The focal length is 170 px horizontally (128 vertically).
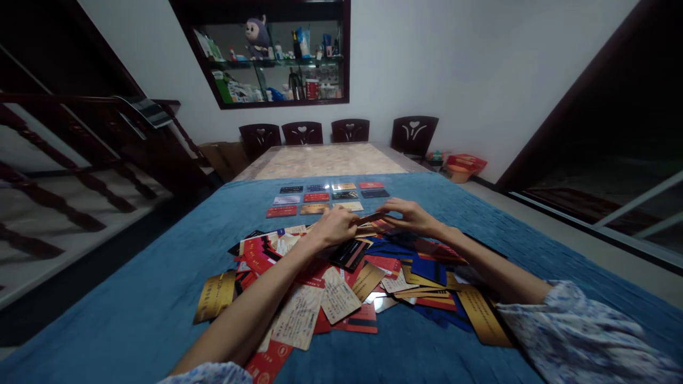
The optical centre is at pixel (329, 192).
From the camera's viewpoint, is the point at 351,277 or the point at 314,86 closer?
the point at 351,277

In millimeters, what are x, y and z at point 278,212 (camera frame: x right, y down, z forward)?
(-149, 79, 494)

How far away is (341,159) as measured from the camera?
3.172 ft

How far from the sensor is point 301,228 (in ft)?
1.396

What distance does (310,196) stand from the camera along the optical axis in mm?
575

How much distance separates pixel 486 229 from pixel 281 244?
1.614 ft

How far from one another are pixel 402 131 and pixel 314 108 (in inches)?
38.13

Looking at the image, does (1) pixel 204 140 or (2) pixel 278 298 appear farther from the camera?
(1) pixel 204 140

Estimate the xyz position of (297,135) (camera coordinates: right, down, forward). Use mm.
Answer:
(-344, -802, 1792)

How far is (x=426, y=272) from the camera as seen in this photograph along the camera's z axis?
0.943 feet

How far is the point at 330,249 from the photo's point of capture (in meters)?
0.346

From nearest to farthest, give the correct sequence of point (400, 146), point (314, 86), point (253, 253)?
point (253, 253) → point (314, 86) → point (400, 146)

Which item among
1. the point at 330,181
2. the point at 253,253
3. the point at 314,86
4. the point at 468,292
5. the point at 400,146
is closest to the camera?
the point at 468,292

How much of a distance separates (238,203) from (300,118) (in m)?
1.539

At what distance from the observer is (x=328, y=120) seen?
5.747ft

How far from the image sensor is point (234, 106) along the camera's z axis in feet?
5.506

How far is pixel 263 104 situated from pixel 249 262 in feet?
6.475

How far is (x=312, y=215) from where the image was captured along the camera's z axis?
0.478 metres

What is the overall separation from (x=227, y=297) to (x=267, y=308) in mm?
109

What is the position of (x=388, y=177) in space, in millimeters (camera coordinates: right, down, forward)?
(253, -86, 721)

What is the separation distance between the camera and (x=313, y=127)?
1768 mm

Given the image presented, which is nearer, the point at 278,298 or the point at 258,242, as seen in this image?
the point at 278,298

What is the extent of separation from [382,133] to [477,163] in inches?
47.10
